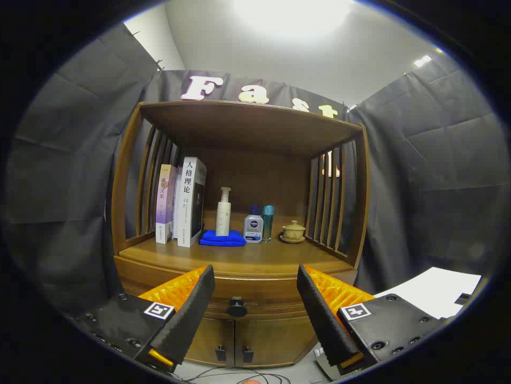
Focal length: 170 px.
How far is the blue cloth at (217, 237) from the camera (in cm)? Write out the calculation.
Real span ≈ 12.3 cm
Opposite edges: (201, 237), (244, 238)
Span in pixels = √((244 − 201)² + (238 − 237)²) = 43 px
Depth = focal length × real span ÷ span in pixels = 170 × 12.3 ÷ 43 = 48.6 cm
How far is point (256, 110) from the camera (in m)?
0.344
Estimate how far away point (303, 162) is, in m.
0.703
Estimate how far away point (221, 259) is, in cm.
36.3
